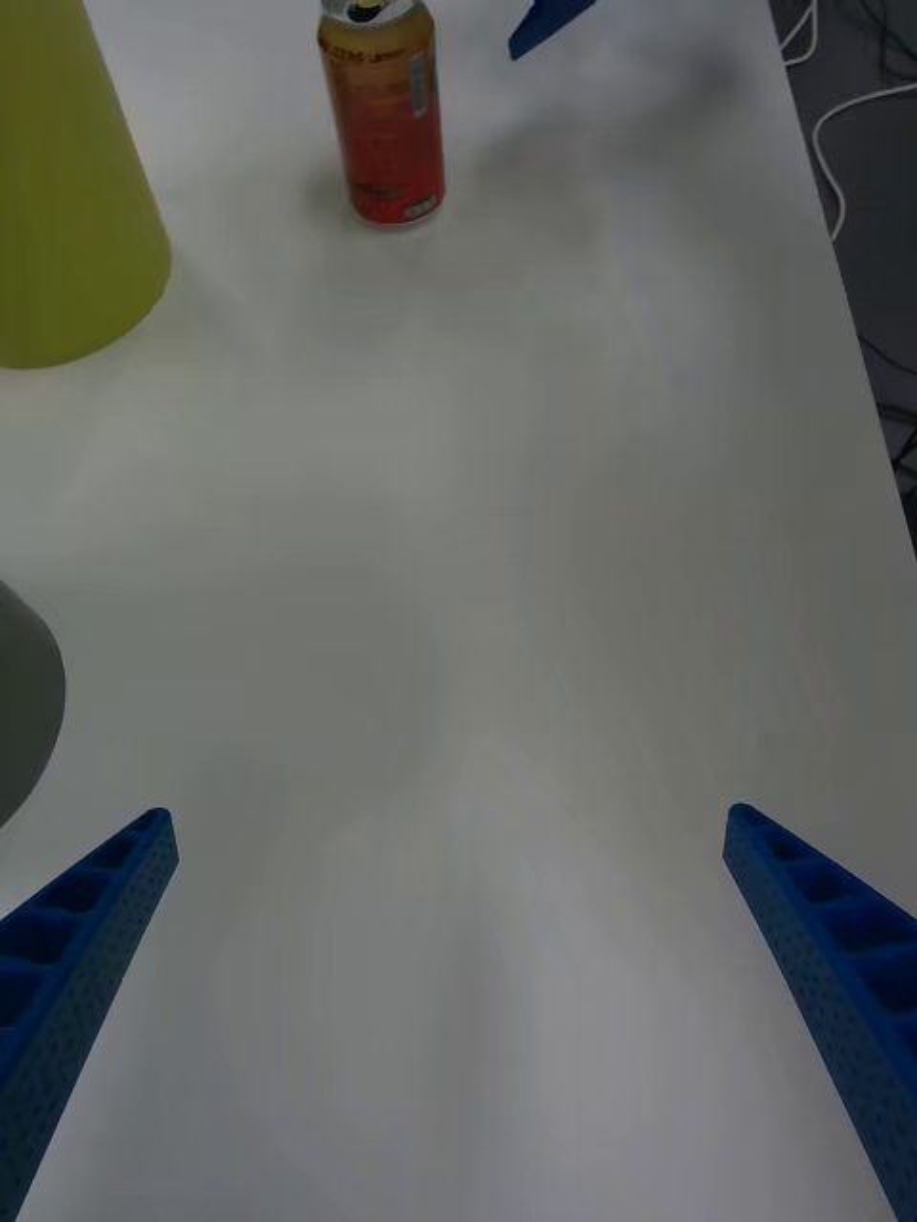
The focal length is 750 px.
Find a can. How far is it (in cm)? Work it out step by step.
Position in the image: (384, 115)
Endpoints: (334, 115), (439, 108)
Apparent size = sqrt((439 - 334)**2 + (115 - 108)**2) = 105 px
Physical size ~ 6.1 cm
Depth = focal length * physical size / apparent size = 750 * 6.1 / 105 = 43.6 cm
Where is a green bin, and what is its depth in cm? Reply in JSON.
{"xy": [58, 191], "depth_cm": 37.0}
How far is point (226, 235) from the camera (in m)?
0.498
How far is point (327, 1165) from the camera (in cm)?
29.2
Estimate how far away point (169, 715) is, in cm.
36.7
